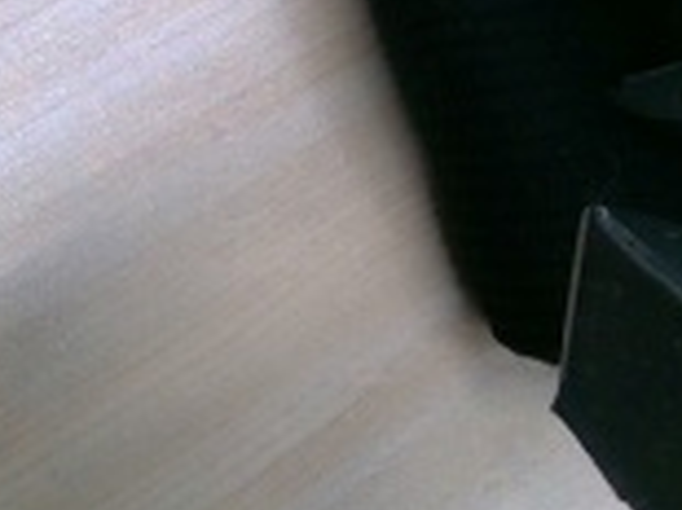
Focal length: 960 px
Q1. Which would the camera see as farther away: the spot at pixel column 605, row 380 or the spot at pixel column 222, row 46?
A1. spot at pixel column 222, row 46

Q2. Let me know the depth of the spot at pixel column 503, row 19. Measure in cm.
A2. 12.9

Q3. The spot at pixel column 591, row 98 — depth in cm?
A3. 13.0

